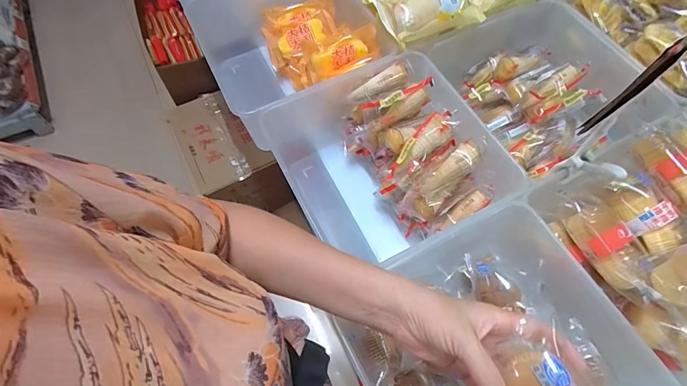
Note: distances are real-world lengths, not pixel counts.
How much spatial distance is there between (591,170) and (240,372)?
1.649ft

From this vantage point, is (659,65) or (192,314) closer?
(192,314)

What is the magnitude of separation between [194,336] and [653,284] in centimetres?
49.8

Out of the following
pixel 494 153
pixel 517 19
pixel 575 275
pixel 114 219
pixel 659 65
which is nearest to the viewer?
pixel 114 219

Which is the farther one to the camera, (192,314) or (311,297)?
(311,297)

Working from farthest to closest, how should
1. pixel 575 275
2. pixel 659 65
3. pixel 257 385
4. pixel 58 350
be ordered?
pixel 575 275, pixel 659 65, pixel 257 385, pixel 58 350

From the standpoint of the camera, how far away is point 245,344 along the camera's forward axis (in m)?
0.272

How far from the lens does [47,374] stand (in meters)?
0.177

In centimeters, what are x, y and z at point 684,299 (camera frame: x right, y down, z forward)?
(37.3, 11.7, 41.7)

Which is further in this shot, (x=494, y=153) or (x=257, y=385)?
(x=494, y=153)

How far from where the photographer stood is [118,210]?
0.241 metres

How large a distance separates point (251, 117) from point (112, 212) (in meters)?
0.376

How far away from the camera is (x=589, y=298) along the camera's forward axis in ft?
1.583

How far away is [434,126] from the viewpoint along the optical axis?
559mm

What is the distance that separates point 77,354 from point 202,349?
0.073 meters

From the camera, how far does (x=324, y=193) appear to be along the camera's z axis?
0.713m

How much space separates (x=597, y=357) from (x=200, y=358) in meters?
0.460

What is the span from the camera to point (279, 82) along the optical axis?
0.809 m

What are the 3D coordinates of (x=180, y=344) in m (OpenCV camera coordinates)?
(-0.101, 0.094, 0.236)

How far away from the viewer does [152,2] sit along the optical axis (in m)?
1.367

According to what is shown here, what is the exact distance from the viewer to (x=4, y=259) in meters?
0.179

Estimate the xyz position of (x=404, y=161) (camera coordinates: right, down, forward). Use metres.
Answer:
(0.092, -0.048, 0.573)

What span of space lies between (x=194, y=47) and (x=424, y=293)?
1.335 m
